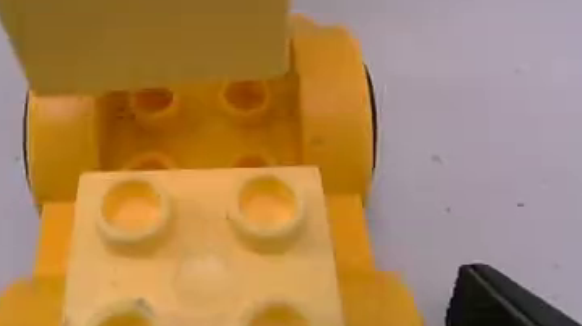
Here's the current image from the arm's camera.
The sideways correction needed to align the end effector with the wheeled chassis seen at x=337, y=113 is 0.020 meters to the right.
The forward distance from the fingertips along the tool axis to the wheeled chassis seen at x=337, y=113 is 0.018 meters.
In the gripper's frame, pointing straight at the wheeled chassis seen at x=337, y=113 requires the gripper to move up.
